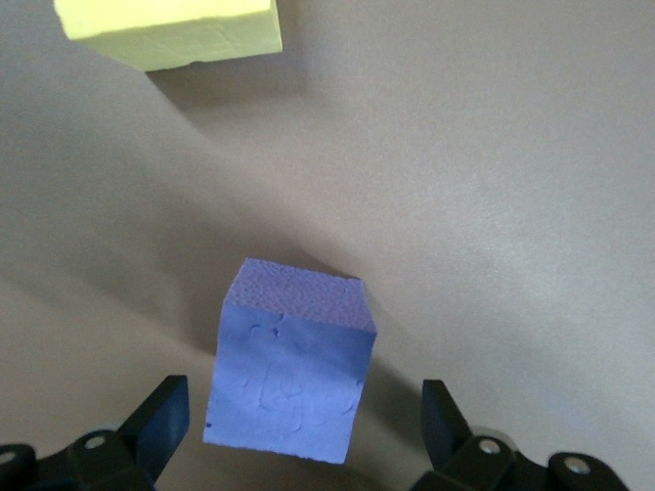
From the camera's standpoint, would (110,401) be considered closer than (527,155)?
No

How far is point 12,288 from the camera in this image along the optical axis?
0.649ft

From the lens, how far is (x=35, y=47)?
0.169 meters

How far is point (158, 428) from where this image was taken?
12.4 cm

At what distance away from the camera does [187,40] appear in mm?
137

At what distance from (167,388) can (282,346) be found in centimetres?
4.2

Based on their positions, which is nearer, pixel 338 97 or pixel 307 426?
pixel 307 426

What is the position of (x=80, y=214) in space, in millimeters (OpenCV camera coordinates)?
(-120, -17, 189)

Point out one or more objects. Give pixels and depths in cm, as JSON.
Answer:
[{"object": "purple block", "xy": [291, 368], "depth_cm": 15.0}]

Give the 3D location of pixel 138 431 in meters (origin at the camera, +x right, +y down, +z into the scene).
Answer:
(-0.056, 0.053, 0.115)

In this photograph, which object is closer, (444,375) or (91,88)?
(91,88)

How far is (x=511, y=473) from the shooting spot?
97 millimetres

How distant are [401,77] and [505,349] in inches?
6.07

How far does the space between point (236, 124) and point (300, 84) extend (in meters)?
0.034

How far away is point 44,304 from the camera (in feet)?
0.659

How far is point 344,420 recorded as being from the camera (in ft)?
0.515

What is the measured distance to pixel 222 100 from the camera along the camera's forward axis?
17.9 centimetres
